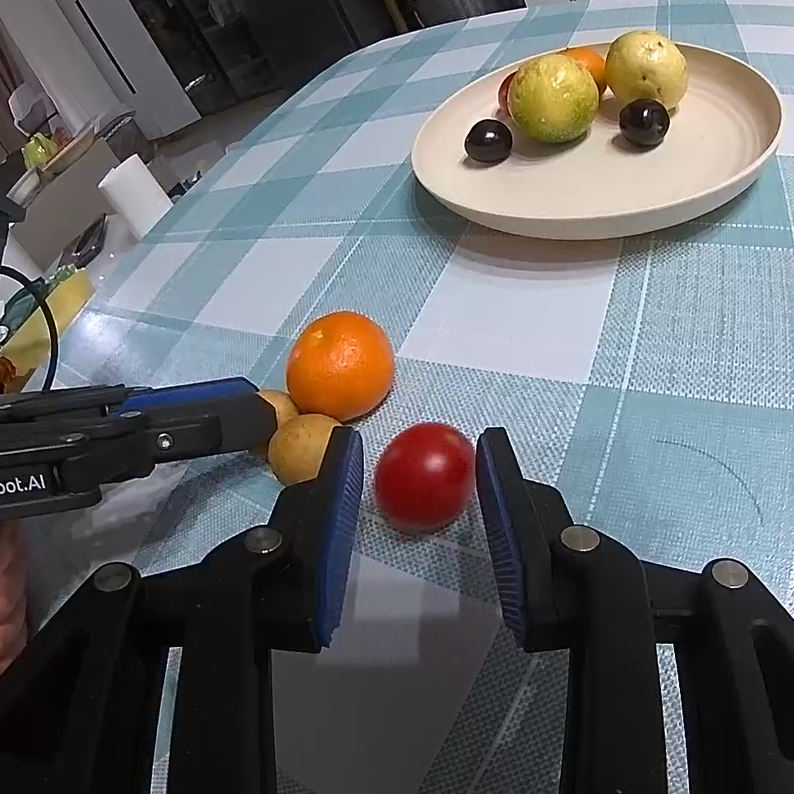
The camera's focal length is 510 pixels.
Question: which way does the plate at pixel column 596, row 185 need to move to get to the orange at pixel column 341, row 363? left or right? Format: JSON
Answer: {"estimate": "left"}

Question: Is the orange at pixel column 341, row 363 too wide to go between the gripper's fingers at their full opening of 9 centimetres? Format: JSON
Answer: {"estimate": false}

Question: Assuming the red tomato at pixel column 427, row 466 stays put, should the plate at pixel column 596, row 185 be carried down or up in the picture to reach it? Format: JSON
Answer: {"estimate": "down"}

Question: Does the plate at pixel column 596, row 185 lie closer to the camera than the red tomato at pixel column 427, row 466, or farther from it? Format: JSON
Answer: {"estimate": "farther"}

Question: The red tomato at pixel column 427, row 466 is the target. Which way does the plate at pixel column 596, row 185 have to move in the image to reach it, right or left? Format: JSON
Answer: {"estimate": "left"}

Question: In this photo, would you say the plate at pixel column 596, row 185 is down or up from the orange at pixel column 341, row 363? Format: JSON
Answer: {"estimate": "up"}

